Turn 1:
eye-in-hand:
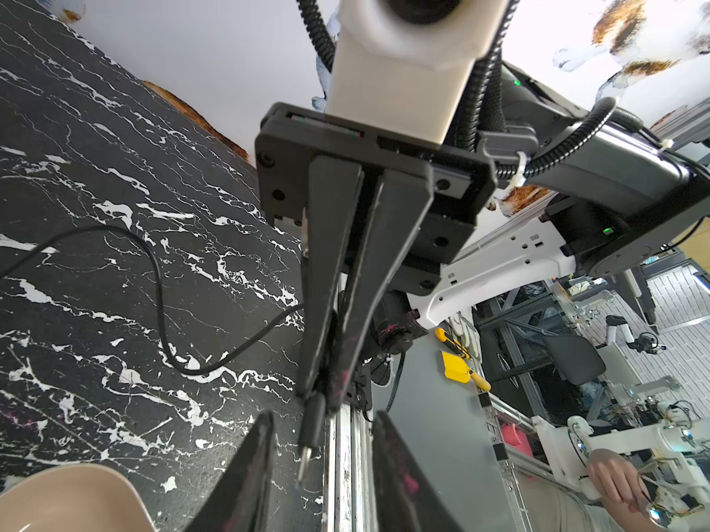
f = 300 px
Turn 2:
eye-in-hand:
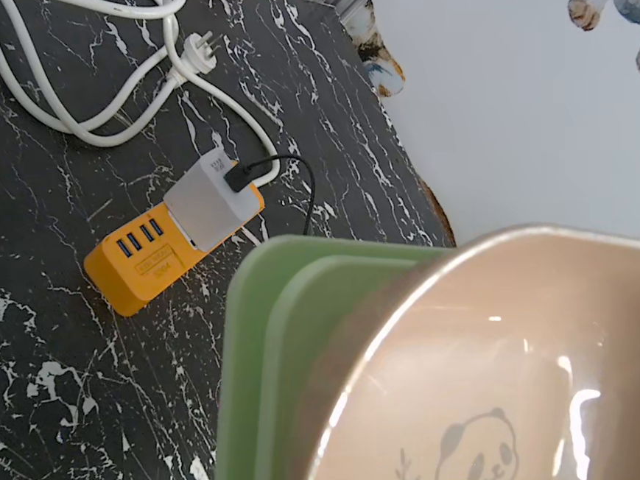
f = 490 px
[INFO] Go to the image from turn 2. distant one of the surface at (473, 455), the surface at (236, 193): the surface at (236, 193)
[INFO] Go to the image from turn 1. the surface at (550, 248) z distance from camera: 0.36 meters
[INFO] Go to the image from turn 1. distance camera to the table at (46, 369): 0.23 meters
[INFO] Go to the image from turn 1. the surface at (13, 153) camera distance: 0.28 meters
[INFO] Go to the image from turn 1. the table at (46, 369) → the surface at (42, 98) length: 0.32 meters
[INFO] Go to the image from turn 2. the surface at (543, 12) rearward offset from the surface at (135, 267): 0.34 meters
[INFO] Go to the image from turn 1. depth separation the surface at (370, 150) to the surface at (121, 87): 0.32 meters
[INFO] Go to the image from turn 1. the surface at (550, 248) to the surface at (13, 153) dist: 0.59 meters
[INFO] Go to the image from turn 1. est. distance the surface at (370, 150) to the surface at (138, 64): 0.61 meters
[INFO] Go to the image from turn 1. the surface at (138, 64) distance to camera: 0.48 meters
